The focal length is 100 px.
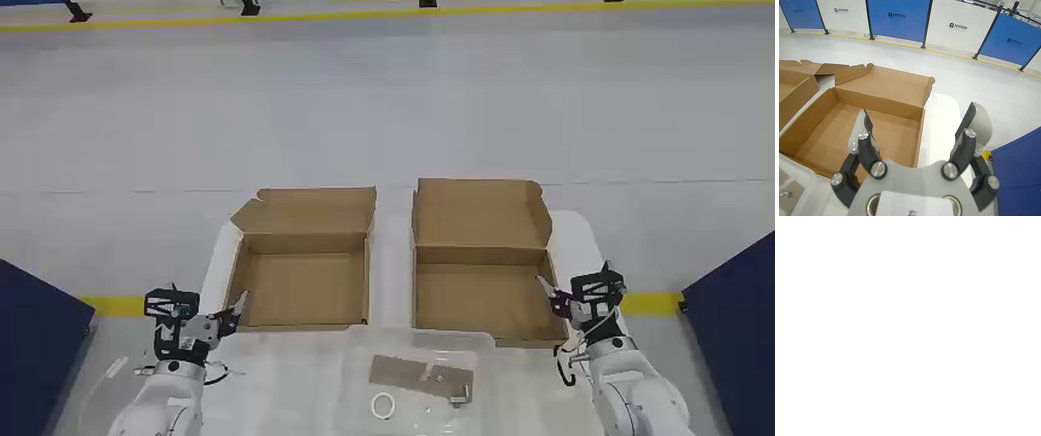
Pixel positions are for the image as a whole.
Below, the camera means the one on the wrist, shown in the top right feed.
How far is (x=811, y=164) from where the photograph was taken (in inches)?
8.45

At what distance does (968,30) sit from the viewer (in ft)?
7.630

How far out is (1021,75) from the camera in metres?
2.535

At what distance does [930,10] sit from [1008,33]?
190.6 centimetres

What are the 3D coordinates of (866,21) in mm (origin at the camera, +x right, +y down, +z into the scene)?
(-1297, -2264, 2525)

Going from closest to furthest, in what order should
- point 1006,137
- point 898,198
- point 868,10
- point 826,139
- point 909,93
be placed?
point 898,198
point 826,139
point 909,93
point 1006,137
point 868,10

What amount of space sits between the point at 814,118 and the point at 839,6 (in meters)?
3.719

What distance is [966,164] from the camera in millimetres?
65

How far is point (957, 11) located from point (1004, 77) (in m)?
1.901

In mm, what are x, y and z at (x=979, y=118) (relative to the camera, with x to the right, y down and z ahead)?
(57, 12, 86)

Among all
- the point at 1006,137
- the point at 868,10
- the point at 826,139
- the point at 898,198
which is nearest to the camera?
the point at 898,198

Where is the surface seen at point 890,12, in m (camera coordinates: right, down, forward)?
(-0.570, -2.255, 2.296)

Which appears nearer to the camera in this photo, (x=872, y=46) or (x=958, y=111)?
(x=958, y=111)

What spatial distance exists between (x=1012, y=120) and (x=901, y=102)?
1.923 meters

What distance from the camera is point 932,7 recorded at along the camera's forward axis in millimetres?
2111

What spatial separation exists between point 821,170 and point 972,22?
3.264m

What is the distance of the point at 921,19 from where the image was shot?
2.323 meters

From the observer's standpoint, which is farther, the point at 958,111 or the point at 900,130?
the point at 958,111

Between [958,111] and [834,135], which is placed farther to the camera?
[958,111]

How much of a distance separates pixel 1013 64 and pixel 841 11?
501.5 cm

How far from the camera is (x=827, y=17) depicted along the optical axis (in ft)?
8.221

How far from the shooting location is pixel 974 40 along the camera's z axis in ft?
8.095

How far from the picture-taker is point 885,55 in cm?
222.5
